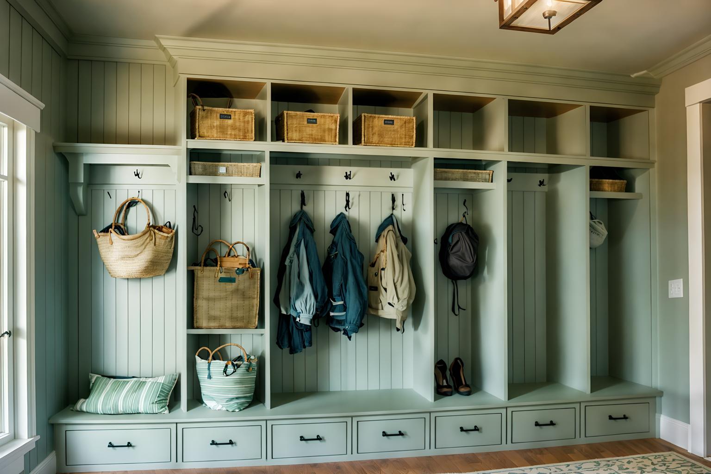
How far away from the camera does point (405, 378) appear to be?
3.83 meters

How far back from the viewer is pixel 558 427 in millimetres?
3568

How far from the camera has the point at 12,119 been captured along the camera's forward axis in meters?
2.53

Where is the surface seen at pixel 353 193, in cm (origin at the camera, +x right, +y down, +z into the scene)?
(-1, -31, 376)

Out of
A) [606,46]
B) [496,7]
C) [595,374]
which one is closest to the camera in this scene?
[496,7]

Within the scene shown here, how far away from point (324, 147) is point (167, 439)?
1982 mm

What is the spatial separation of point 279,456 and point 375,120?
2.16 m

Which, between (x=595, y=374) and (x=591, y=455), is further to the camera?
(x=595, y=374)

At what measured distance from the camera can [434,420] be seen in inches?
133

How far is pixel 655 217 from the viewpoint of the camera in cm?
387

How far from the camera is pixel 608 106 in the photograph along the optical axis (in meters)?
3.81

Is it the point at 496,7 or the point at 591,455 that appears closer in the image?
the point at 496,7

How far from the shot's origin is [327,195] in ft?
12.2

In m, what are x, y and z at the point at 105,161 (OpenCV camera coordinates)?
(-1.51, -0.46, 3.23)

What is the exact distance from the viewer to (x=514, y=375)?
399cm

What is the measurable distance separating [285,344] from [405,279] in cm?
89

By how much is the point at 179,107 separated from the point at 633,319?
3.54 metres

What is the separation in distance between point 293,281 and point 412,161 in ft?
3.97

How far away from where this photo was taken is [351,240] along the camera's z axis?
361cm

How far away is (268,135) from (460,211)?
154 cm

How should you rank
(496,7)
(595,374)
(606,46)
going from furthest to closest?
(595,374), (606,46), (496,7)

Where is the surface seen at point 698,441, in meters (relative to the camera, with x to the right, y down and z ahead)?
(2.19, 1.31, 3.40)

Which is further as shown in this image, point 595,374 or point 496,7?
point 595,374
